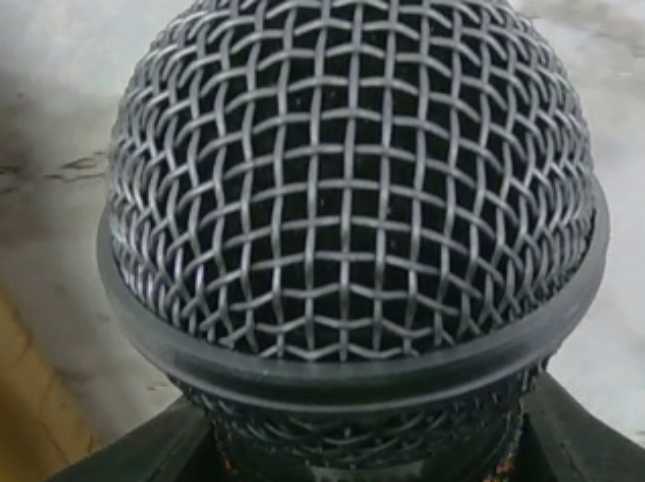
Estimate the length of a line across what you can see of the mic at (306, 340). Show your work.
True size ≈ 4.0 cm
Endpoints: (116, 315), (535, 372)
Size in the image = sqrt((535 - 116)^2 + (372 - 315)^2) = 423 px
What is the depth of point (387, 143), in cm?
6.9
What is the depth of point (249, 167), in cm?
6.9
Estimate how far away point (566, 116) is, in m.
0.080
